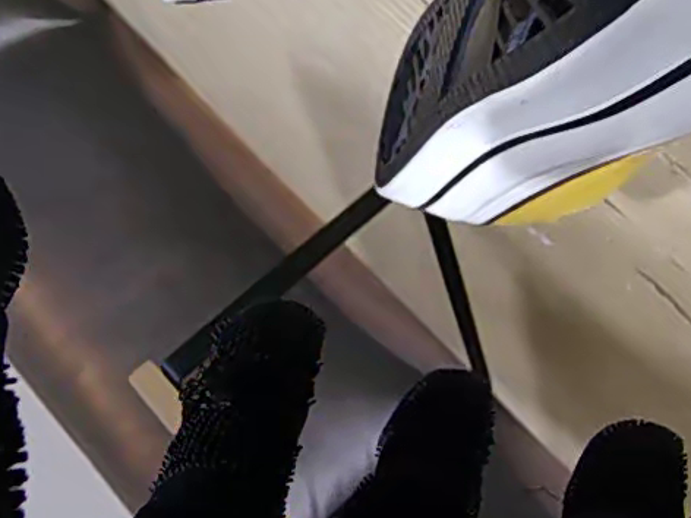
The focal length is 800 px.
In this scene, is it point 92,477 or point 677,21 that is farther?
point 92,477

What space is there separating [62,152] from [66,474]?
0.221m

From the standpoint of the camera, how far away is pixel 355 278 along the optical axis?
533mm

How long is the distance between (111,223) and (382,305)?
19.4cm

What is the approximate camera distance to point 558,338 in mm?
386

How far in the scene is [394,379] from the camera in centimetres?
52.3

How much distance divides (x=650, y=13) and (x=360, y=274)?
432 millimetres

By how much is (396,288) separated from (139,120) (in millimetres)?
225

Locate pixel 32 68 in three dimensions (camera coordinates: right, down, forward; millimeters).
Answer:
(-234, -143, 582)

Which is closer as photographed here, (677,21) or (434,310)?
(677,21)

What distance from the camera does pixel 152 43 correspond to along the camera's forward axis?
575 mm

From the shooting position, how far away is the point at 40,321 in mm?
526

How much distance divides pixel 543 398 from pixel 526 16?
1.141 ft

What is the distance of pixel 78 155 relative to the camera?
56.1 cm

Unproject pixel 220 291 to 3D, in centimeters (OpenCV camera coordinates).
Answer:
(-8.4, 2.2, 53.2)

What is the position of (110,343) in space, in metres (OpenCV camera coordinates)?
(-0.154, 0.055, 0.521)

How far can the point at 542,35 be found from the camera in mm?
122

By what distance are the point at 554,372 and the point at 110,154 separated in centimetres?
33.7

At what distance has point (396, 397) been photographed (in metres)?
0.518

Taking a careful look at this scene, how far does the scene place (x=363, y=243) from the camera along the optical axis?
501 millimetres
